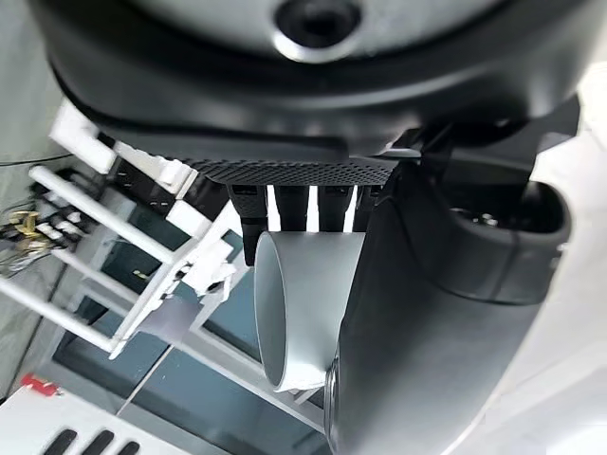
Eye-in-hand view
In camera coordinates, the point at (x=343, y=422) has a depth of 8.9 cm.
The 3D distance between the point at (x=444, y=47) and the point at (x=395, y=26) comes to 0.8 cm.
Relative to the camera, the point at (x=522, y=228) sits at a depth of 5.1 cm.
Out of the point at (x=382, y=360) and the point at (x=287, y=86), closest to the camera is the point at (x=287, y=86).
